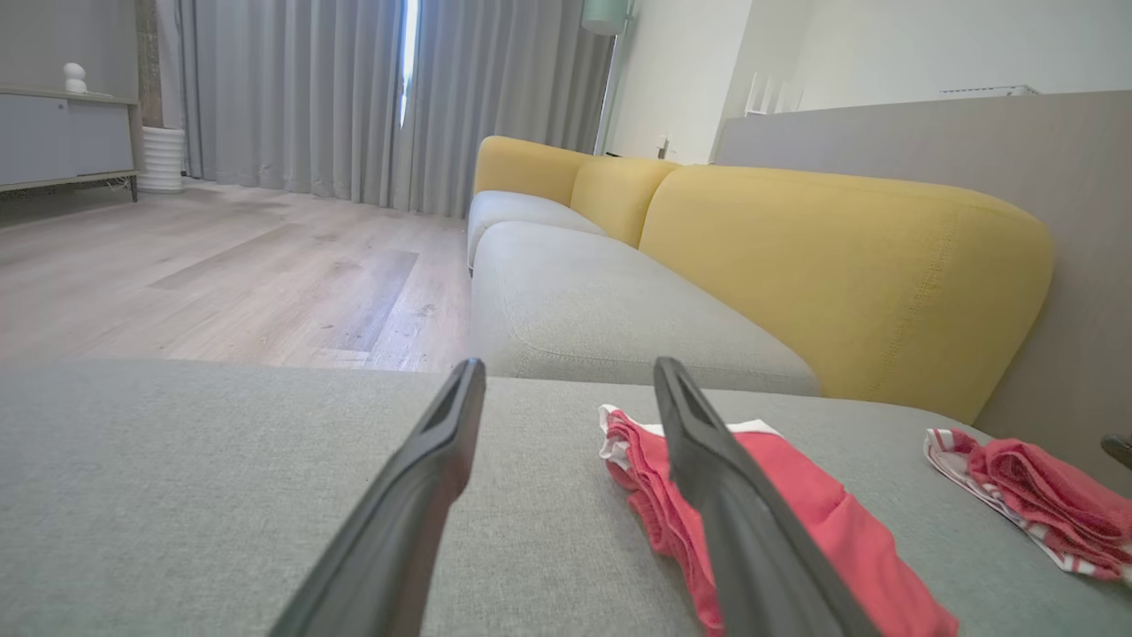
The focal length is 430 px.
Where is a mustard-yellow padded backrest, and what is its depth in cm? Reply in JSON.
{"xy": [886, 271], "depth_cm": 69.4}
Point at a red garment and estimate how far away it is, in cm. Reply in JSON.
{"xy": [851, 536], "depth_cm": 23.4}
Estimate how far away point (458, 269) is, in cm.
211.4
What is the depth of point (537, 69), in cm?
319.5
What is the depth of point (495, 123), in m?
3.274
